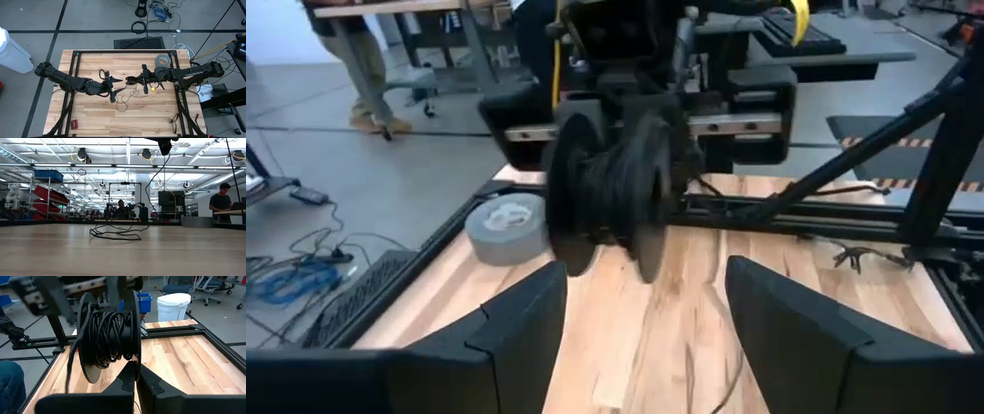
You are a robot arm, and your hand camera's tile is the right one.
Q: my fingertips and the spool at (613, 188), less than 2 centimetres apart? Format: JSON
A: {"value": false}
